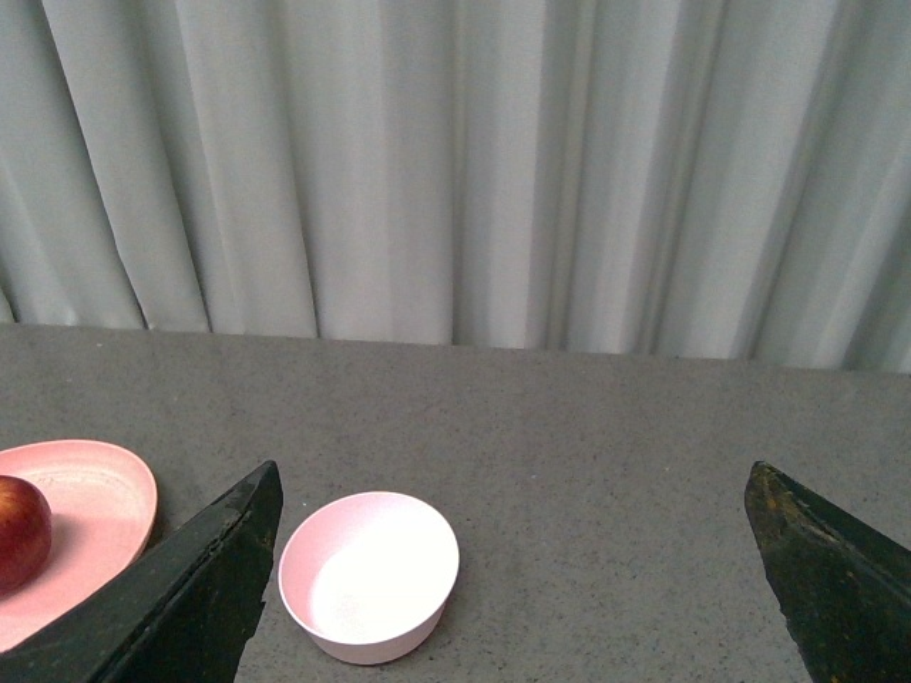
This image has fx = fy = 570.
Suppose two copies of the apple slid sideways at the same speed in opposite directions. Which way, right or left, is the one that exits the photo first going? left
Is the strip of image to the left of the apple narrower than the strip to its right? yes
